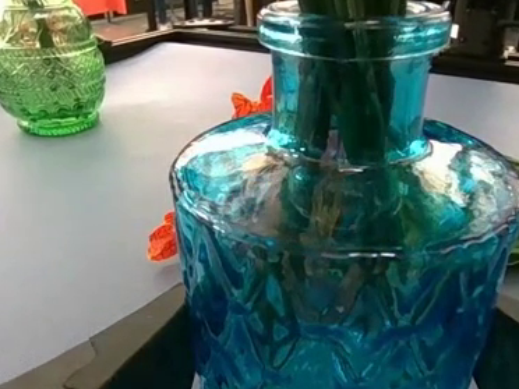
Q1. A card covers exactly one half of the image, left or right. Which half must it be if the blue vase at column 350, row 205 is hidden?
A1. right

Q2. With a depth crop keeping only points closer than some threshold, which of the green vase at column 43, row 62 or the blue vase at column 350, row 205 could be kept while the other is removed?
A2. the blue vase

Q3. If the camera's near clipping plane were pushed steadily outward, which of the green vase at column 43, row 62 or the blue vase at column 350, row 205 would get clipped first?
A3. the blue vase

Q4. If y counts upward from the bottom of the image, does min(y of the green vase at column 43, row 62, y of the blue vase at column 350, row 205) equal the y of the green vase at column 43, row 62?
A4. no

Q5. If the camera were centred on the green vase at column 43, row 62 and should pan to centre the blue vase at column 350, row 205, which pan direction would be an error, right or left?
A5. left

